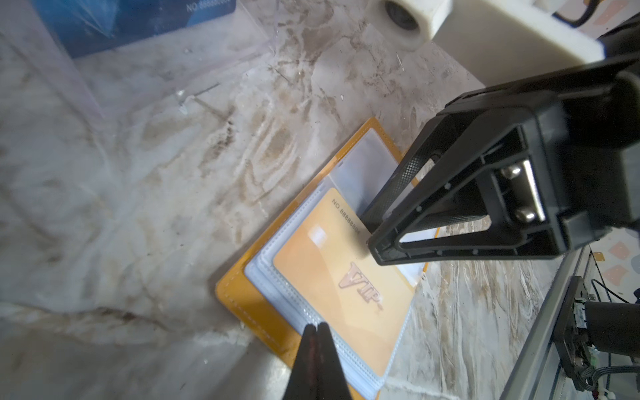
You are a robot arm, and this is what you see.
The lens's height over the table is 11 centimetres.
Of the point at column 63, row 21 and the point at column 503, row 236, the point at column 63, row 21 is lower.
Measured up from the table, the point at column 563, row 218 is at 9 centimetres.
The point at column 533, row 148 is 9 centimetres above the table.
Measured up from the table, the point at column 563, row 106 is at 10 centimetres.
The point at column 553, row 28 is 10 centimetres above the table.
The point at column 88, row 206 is 0 centimetres above the table.
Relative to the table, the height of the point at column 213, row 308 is 0 centimetres.
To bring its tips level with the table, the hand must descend 2 centimetres.
